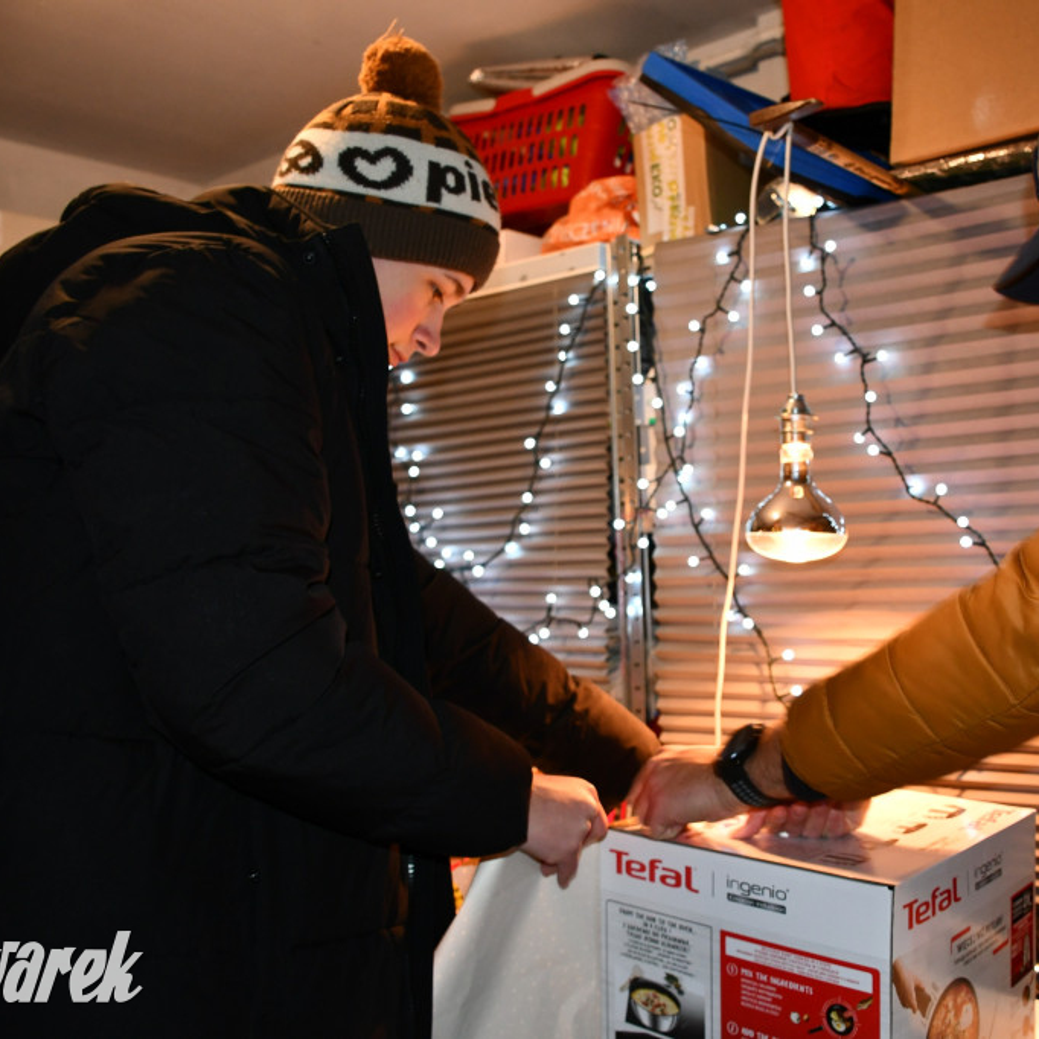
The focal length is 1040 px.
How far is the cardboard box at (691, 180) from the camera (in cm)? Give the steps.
Endpoints: (683, 114), (683, 239)
True size ≈ 29.3 cm
Size in pixels = 239 − 114 = 125 px
Depth = focal length × true size / size in pixels = 1040 × 29.3 / 125 = 243.8 cm
